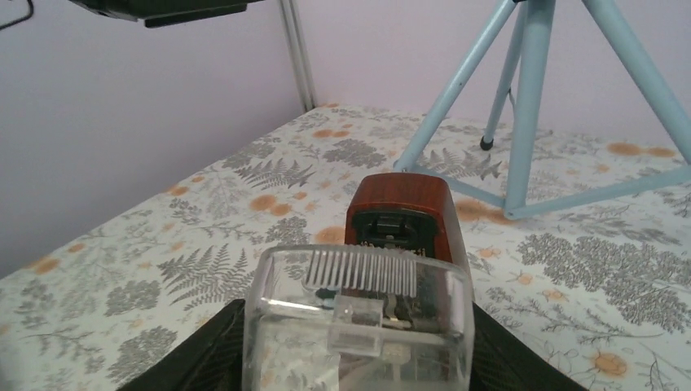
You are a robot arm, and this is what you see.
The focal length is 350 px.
1. The point at (98, 128) is how far from the camera in centimeters?
54.9 centimetres
2. The point at (37, 93) is how far from the camera in centimeters?
48.5 centimetres
3. The point at (457, 334) is how far from the camera in centimeters?
7.1 centimetres
4. The point at (321, 346) is how far from the camera in centimeters?
6.9 centimetres
5. The point at (313, 275) is how far from the camera in centimeters?
7.1 centimetres
6. The point at (443, 132) is how far from the camera in centimeters?
62.9 centimetres
7. Is the point at (143, 99) more distant from the camera than 140 centimetres?
nope
8. Could you work out the distance between the point at (321, 346) and the point at (98, 128) in centimeters?
63.4 centimetres
